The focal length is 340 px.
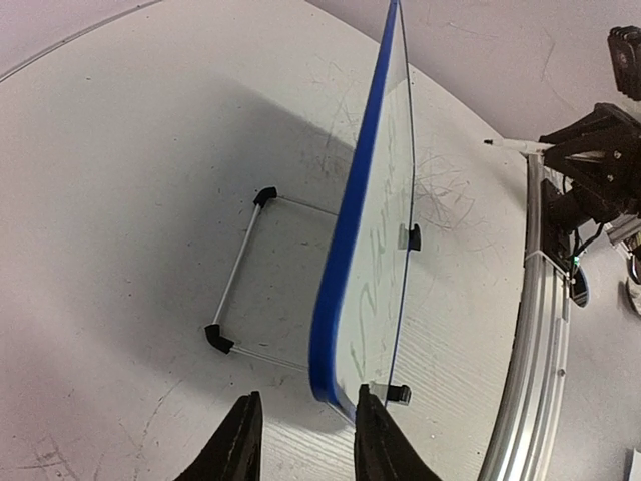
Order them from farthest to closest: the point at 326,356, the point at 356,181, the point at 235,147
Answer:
1. the point at 235,147
2. the point at 356,181
3. the point at 326,356

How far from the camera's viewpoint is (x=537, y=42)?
1.510 ft

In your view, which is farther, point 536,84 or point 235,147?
point 536,84

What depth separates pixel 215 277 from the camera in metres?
0.27

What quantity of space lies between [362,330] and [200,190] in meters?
0.24

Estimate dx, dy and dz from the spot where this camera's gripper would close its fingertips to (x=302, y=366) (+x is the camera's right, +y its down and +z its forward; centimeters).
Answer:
(-0.8, 5.5, 16.9)

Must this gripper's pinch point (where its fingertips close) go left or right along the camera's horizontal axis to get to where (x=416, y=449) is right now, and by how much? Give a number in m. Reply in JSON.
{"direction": "right", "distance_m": 0.094}

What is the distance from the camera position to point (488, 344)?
0.34 meters

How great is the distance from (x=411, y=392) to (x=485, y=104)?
0.58 m

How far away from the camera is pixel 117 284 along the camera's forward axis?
24.0 cm

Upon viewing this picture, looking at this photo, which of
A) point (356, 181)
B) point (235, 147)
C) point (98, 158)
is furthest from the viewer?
point (235, 147)

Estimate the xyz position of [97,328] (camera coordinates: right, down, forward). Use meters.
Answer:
(-0.164, 0.072, 0.219)

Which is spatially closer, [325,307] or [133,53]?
[325,307]

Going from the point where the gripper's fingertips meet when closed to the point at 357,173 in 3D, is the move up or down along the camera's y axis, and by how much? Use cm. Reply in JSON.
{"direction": "up", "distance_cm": 7.0}

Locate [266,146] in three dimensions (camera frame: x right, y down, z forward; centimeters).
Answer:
(-4.9, -9.4, 35.8)

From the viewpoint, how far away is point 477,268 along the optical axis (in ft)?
1.27

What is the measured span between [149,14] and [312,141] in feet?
1.14

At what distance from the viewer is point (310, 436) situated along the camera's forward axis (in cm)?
23.7

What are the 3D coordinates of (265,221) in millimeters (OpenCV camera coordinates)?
(-43, -11, 314)

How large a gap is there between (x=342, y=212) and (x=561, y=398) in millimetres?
446

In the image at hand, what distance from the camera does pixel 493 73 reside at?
1.785 feet

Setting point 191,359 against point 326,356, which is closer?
point 326,356

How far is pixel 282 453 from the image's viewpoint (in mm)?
224

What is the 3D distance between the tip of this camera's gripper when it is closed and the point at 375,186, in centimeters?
7.5

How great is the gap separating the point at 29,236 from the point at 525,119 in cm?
79.1

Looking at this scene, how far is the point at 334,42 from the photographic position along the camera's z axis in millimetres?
525

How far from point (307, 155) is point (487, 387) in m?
0.33
